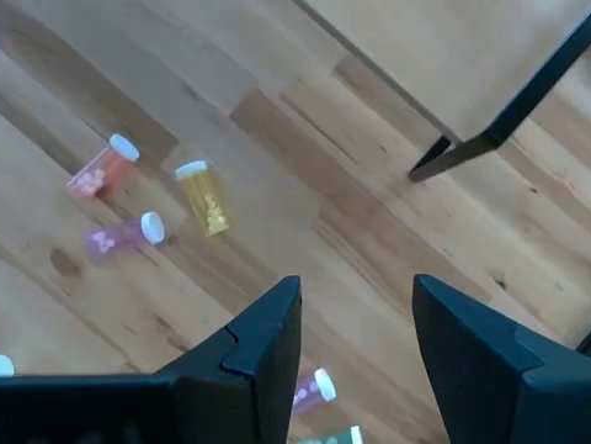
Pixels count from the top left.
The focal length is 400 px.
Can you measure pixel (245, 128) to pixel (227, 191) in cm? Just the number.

5.9

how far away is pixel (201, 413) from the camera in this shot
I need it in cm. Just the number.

4.1

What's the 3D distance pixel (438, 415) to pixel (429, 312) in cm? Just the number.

32.5

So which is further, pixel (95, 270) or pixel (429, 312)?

pixel (95, 270)

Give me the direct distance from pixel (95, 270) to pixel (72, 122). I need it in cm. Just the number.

13.6

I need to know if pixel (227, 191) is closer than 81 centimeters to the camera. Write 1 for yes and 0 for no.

1

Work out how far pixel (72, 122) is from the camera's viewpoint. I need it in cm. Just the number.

37.5

